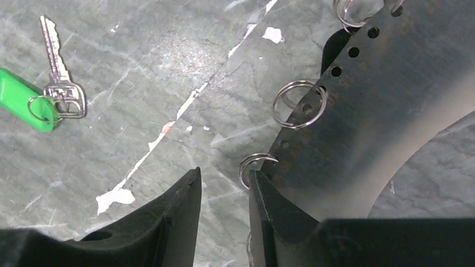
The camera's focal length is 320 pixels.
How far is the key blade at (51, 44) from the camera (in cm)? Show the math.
Physical span ≈ 3.2 cm
Opposite edges: (44, 15), (61, 80)
Apparent span = √((61 − 44)² + (80 − 15)²) = 67 px
Depth = focal length × physical span / apparent span = 320 × 3.2 / 67 = 15.3 cm
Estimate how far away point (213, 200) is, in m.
0.172
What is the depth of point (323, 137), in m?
0.138
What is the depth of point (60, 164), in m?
0.192
